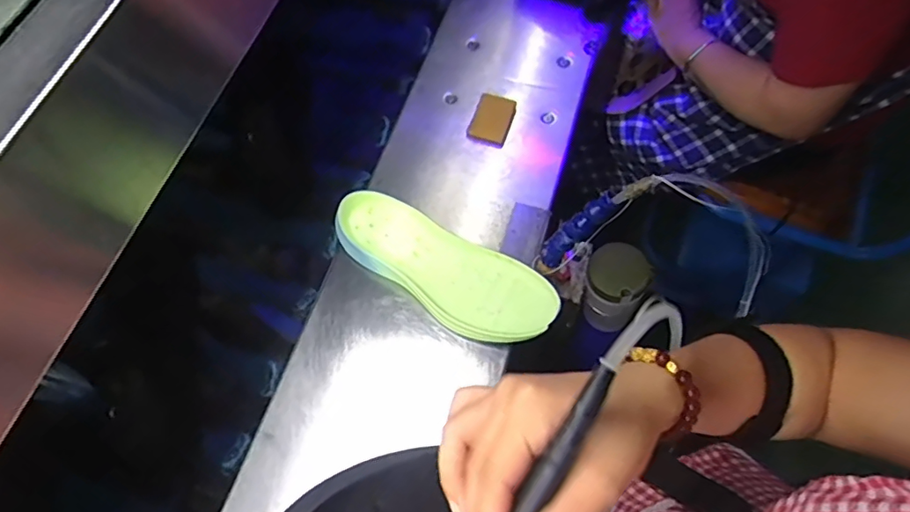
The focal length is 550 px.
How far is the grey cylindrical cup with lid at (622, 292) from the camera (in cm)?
74.1
